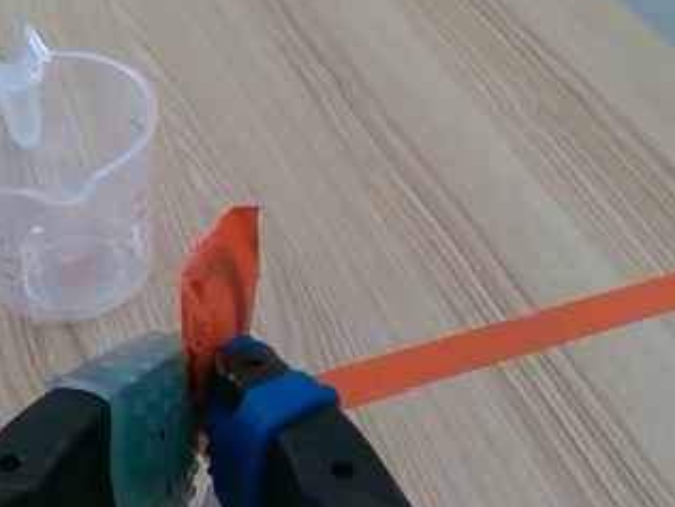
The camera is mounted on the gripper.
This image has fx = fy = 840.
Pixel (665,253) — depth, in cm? 41.4 cm.
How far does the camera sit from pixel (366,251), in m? 0.405 m.
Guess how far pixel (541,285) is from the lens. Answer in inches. 15.5 in.
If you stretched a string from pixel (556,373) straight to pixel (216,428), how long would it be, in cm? 26.8 cm.
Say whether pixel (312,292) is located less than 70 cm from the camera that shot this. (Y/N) Y.
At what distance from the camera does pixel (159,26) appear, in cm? 53.1 cm.
